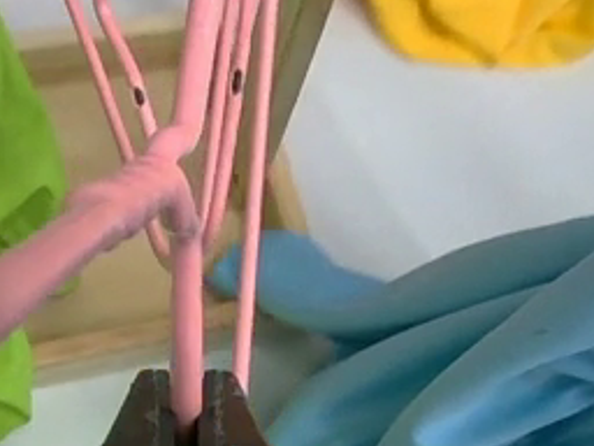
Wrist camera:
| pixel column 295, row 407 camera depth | 50.2 cm. |
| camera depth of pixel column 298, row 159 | 68.9 cm. |
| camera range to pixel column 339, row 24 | 74.8 cm. |
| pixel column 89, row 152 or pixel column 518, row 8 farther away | Pixel column 518, row 8. |
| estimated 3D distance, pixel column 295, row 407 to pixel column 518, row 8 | 41.3 cm. |
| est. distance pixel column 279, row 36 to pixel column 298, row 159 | 22.0 cm. |
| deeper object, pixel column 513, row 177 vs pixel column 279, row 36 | Pixel column 513, row 177. |
